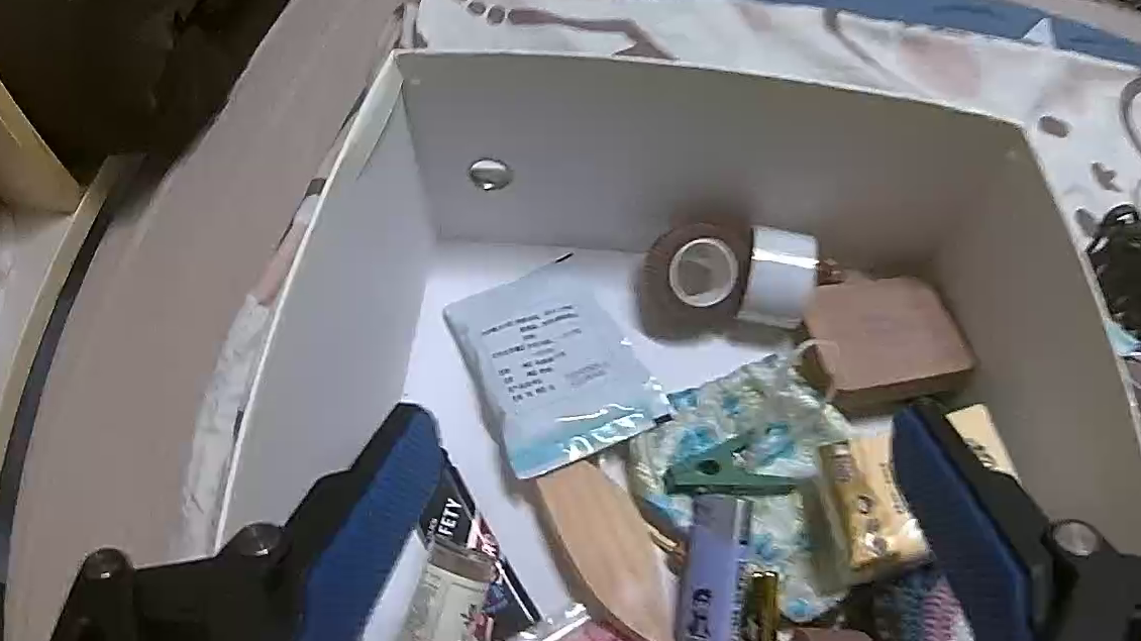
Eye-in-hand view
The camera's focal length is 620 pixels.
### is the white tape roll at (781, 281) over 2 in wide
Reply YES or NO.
NO

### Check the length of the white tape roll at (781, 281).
about 1.6 in

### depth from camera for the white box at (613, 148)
about 9.9 in

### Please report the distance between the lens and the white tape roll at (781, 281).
about 10.2 in

